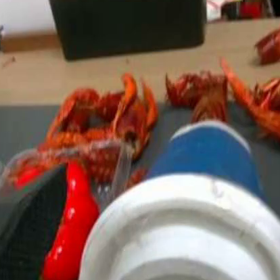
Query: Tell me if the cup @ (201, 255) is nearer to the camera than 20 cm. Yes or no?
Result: Yes.
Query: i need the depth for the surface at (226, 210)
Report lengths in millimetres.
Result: 110 mm.
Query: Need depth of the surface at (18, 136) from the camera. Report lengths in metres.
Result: 0.383 m.
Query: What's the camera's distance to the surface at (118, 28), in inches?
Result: 19.9 in.
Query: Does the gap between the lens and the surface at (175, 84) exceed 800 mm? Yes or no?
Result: No.
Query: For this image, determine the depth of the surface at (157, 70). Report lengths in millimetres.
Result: 454 mm.
